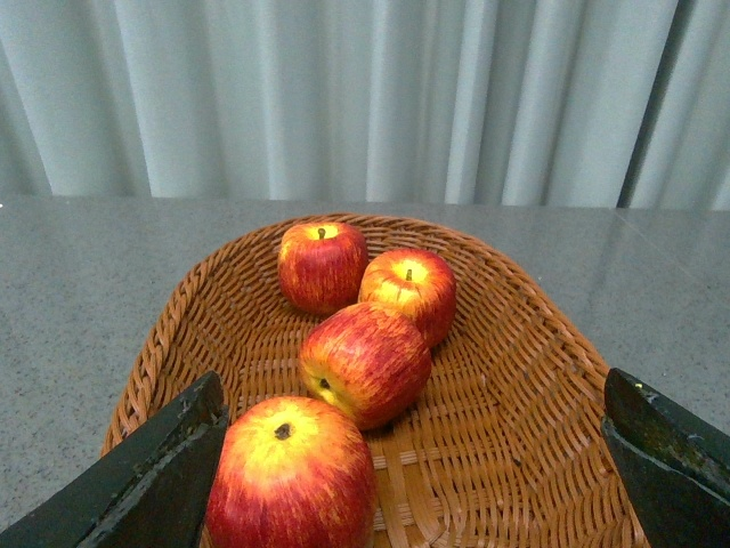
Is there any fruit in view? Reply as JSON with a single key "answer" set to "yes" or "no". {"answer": "yes"}
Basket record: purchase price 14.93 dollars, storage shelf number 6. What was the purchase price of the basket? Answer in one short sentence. The basket's purchase price was 14.93 dollars.
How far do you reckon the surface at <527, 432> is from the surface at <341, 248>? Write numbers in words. seventeen centimetres
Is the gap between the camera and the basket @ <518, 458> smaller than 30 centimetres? yes
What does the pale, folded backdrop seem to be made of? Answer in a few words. Fabric, like a curtain.
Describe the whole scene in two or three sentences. A brown woven basket holding four red and yellow apples sits on a grey speckled surface. Behind it hangs a pale grey curtain with vertical folds. Two dark gripper fingers reach in from the left and right edges of the view.
